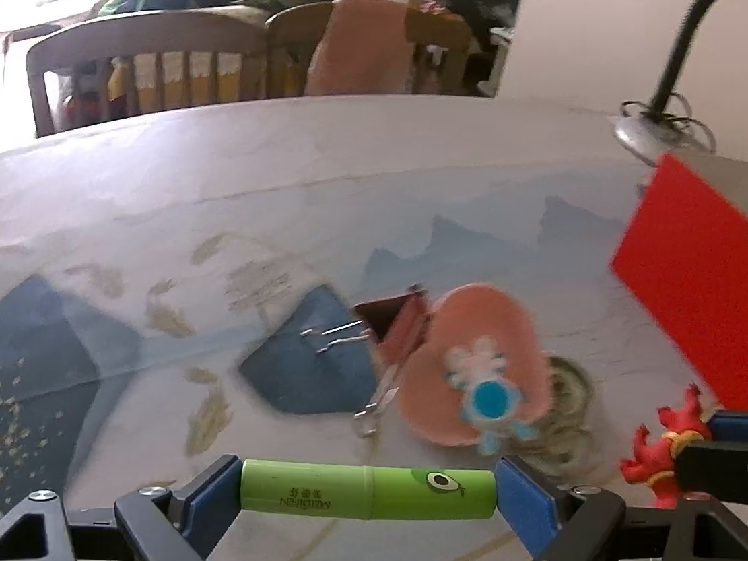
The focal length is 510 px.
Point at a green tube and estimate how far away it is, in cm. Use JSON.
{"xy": [287, 488], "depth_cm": 13.8}
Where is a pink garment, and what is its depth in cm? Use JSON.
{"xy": [365, 53], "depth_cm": 88.3}
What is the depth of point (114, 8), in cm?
156.9
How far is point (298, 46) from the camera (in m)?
0.845
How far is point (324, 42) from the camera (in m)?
0.848
